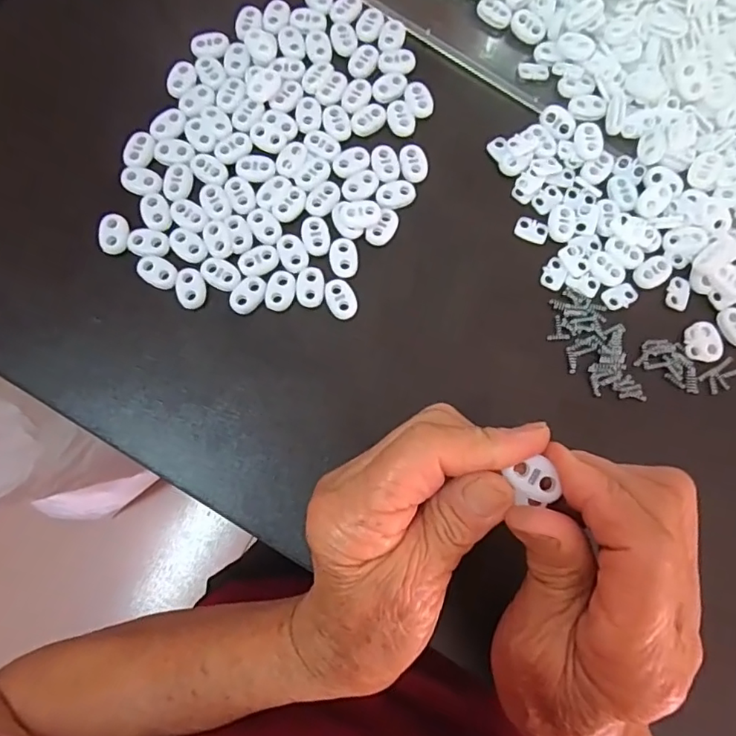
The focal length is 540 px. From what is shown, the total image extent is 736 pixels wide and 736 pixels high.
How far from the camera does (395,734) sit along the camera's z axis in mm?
272

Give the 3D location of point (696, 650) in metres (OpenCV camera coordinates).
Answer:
(0.105, 0.091, 0.173)

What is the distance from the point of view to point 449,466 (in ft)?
0.597

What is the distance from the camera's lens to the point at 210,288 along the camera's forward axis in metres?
0.294

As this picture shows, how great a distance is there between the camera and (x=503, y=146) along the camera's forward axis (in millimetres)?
318

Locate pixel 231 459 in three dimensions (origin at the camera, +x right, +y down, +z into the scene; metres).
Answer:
(-0.070, 0.047, 0.277)

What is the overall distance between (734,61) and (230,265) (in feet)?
1.018

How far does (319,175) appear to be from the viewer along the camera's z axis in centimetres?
31.0

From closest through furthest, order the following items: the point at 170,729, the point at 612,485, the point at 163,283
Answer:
the point at 612,485 → the point at 170,729 → the point at 163,283

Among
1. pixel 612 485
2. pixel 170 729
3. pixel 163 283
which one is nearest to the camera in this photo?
pixel 612 485

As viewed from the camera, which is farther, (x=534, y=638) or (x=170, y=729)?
(x=170, y=729)

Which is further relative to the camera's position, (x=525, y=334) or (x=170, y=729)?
(x=525, y=334)

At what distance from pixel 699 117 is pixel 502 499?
0.880 feet

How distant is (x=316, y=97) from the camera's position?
320mm

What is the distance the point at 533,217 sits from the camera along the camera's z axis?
0.313 meters

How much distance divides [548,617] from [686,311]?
205mm

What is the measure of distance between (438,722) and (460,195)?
0.952ft

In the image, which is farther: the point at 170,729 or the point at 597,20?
the point at 597,20

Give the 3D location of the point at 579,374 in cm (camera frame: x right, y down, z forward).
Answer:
(11.5, 0.3, 29.4)

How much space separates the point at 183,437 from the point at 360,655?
0.144 metres

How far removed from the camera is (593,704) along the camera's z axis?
0.562 feet

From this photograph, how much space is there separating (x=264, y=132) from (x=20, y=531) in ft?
5.252

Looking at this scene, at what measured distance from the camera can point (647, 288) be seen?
30.4 cm
